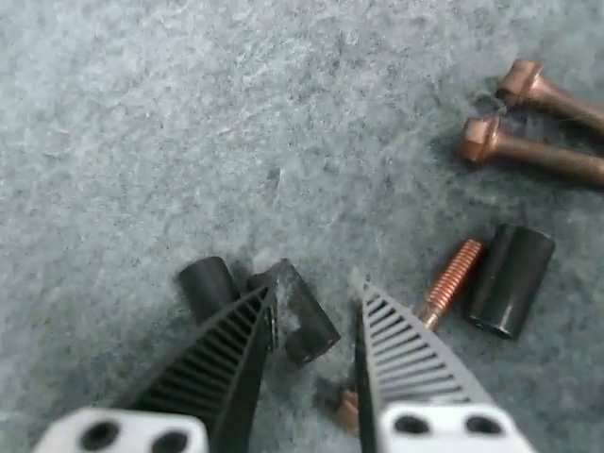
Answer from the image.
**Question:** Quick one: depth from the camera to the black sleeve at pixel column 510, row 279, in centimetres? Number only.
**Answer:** 13.0

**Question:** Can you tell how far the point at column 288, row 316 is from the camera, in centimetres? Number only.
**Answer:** 14.5

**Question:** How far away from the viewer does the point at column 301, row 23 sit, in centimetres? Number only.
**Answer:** 18.4

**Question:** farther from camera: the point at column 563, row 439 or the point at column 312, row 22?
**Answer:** point at column 312, row 22

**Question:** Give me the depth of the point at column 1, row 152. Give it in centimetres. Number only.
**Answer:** 19.8

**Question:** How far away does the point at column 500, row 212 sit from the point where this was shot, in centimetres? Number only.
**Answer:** 14.8

